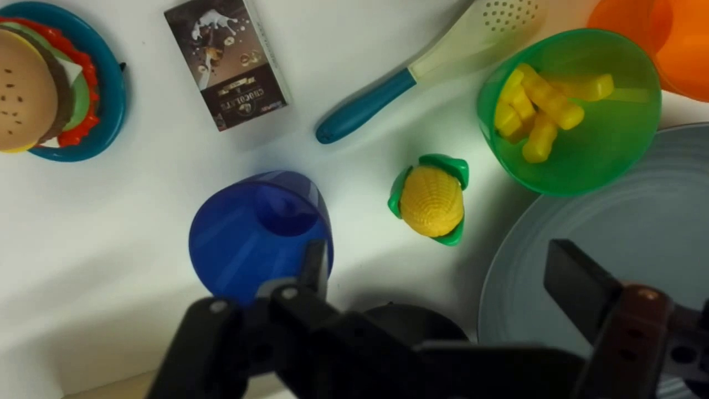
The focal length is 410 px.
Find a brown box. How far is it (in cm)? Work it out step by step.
Location: (227, 66)
Opposite edges: (191, 73), (265, 41)
Span in pixels = sqrt((265 - 191)^2 + (73 - 41)^2) = 81 px
True span: about 4.9 cm
Distance from the camera = focal length * true span / span in pixels = 410 * 4.9 / 81 = 24.8 cm
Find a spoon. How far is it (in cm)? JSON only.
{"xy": [366, 105], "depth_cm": 25.8}
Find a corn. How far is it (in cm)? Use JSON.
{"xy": [432, 200], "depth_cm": 21.4}
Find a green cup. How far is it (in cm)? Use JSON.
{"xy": [620, 138], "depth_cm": 20.4}
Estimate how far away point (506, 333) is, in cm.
30.6
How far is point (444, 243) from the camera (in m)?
0.24
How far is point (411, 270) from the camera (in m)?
0.31
